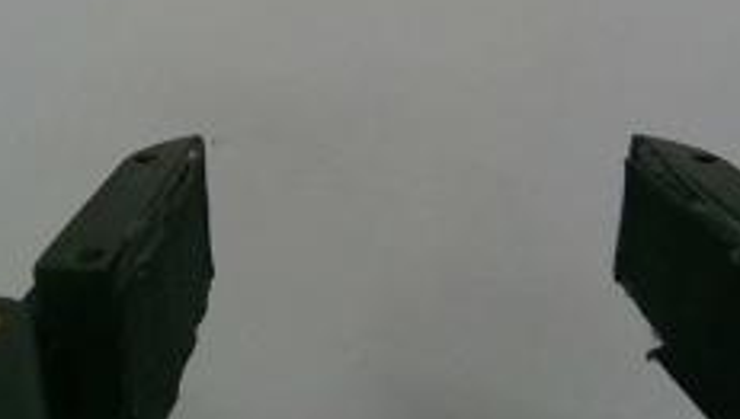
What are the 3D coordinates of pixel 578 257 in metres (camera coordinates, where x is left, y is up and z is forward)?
(-0.049, -0.011, 0.166)

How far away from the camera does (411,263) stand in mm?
162

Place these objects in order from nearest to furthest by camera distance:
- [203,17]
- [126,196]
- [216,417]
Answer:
[126,196]
[216,417]
[203,17]

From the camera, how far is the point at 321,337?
0.151 metres

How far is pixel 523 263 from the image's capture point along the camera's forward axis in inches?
6.45

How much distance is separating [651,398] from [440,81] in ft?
0.310

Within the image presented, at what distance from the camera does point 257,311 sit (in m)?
0.152

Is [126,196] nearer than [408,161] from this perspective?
Yes

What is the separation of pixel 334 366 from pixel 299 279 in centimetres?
2.1

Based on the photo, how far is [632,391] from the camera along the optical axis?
5.89 inches

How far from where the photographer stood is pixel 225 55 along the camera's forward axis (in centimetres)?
19.2

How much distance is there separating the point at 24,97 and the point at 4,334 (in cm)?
13.3

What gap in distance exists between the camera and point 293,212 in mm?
166

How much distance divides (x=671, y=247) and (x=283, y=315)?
88 millimetres

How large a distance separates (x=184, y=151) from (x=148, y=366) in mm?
29

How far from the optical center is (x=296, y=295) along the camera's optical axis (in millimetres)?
155

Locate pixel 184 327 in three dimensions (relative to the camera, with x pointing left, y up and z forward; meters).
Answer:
(0.023, -0.015, 0.087)

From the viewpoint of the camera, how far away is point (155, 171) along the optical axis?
86 millimetres

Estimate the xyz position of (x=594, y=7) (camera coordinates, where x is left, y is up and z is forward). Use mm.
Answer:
(-70, 63, 214)

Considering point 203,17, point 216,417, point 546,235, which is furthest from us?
point 203,17

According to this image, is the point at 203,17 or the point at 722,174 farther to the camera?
the point at 203,17

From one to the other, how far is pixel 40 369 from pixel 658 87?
0.181 metres

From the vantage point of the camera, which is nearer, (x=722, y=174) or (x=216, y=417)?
(x=722, y=174)
